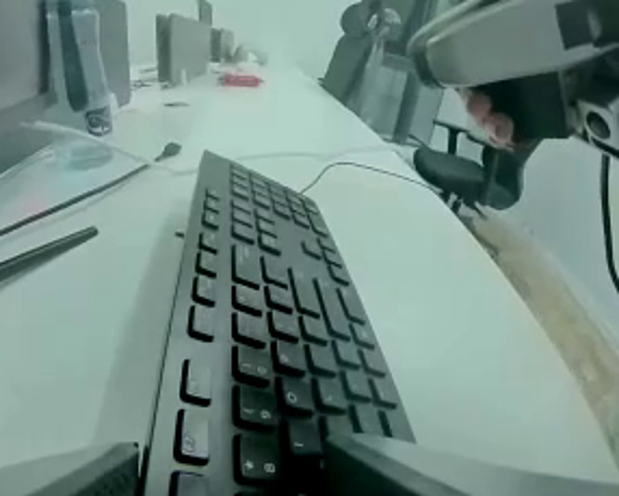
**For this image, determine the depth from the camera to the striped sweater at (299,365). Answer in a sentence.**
I don't see the striped sweater anywhere in the frame.

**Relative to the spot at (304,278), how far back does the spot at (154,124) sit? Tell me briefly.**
Roughly 0.395 m.

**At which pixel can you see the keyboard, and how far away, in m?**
(267,317), 0.149 m

